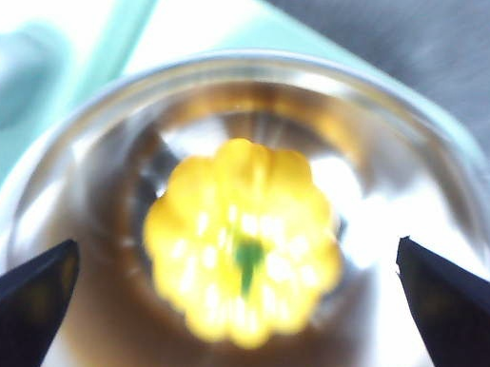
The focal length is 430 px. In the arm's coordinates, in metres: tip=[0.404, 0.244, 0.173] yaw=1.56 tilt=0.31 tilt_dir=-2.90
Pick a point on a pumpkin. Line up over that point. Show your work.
Pumpkin: at (244, 251)
Spot straight below the gripper: (246, 226)
Offset right in the image ≈ -0.001 m
Offset up in the image ≈ -0.009 m
Image right, in the arm's axes = (cos(yaw), sin(yaw)) = (cos(1.56), sin(1.56)) = (0.011, 1.000)
Image up, in the arm's axes = (-sin(yaw), cos(yaw)) = (-1.000, 0.011)
Move = offset right · image right + offset up · image up = -0.001 · (0.011, 1.000) + (-0.009) · (-1.000, 0.011) = (0.009, -0.001) m
Target = tip + move = (0.404, 0.244) + (0.009, -0.001) = (0.413, 0.243) m
Distance to move = √(0.009² + (-0.001)²) = 0.009 m
Already lined up (within 0.02 m)? 0.009 < 0.02, so yes
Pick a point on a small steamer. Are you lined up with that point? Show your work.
Small steamer: at (95, 169)
Spot straight below the gripper: (246, 226)
Offset right in the image ≈ -0.064 m
Offset up in the image ≈ 0.017 m
Image right, in the arm's axes = (cos(yaw), sin(yaw)) = (cos(1.56), sin(1.56)) = (0.011, 1.000)
Image up, in the arm's axes = (-sin(yaw), cos(yaw)) = (-1.000, 0.011)
Move = offset right · image right + offset up · image up = -0.064 · (0.011, 1.000) + 0.017 · (-1.000, 0.011) = (-0.018, -0.064) m
Target = tip + move = (0.404, 0.244) + (-0.018, -0.064) = (0.386, 0.180) m
Distance to move = √((-0.018)² + (-0.064)²) = 0.066 m
Lined up (within 0.02 m)? 0.066 ≥ 0.02, so no
